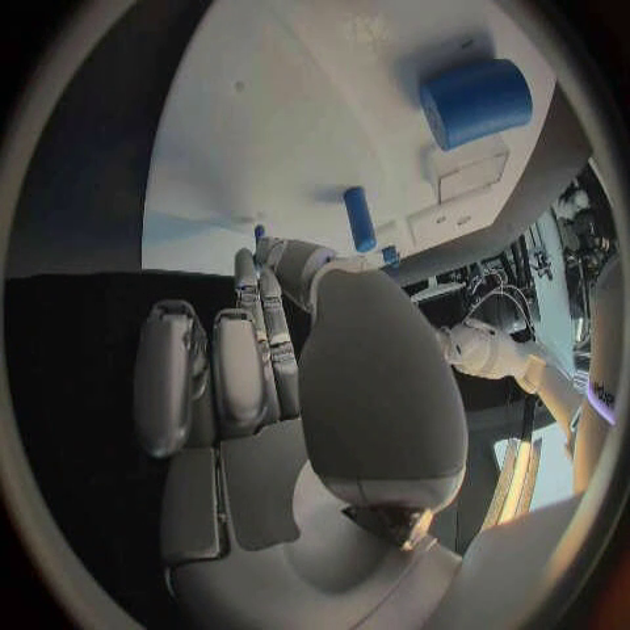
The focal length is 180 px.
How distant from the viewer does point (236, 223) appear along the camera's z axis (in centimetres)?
13.3

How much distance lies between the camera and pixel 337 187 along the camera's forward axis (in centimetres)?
12.1

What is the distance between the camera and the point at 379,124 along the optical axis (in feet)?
0.25

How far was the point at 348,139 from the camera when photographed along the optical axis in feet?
0.28

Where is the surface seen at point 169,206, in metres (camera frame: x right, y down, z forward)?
(-0.095, -0.058, 0.089)

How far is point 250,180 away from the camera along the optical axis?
0.316 ft

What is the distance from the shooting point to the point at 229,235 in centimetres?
14.7

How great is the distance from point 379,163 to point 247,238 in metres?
0.13

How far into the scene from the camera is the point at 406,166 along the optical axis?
10.6 cm

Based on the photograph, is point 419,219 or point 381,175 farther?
point 419,219

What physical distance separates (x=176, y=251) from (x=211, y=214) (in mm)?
64

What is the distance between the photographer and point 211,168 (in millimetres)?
78

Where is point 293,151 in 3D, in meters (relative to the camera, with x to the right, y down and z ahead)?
(-0.010, -0.074, 0.085)

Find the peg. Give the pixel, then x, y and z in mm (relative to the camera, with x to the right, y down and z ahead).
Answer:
[358,217], at (33, -53, 113)

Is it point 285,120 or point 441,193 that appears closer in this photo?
point 285,120

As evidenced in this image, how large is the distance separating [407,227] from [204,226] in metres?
0.23

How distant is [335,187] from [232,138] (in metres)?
0.08

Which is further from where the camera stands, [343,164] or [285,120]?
[343,164]
